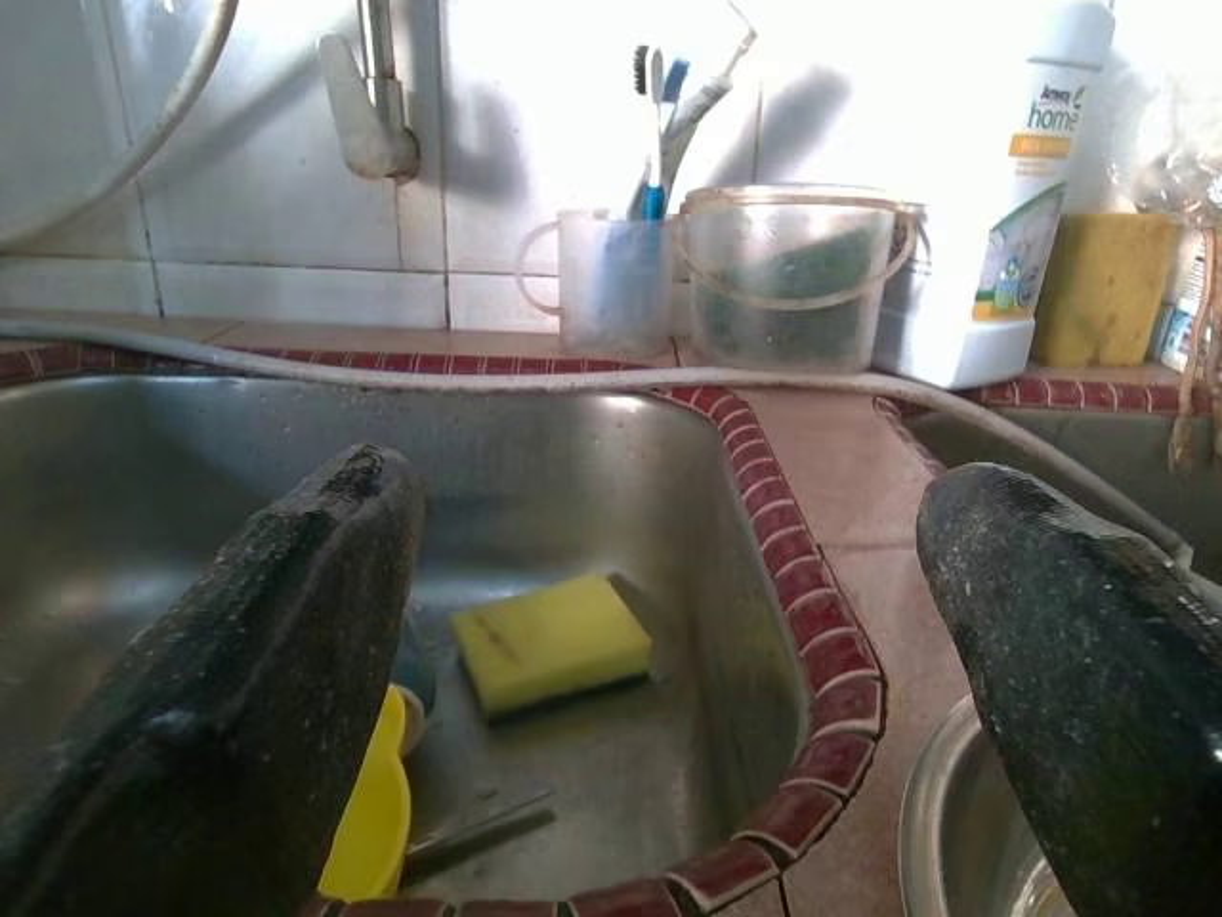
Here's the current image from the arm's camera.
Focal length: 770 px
What does the yellow sponge measure lengthwise, in centimetres?
9.2 cm
Compute the depth of the yellow sponge in camera coordinates. (in centimetres)
41.1 cm
From where this photo was taken, how far away is the yellow bowl, in centimetres?
24.1 cm
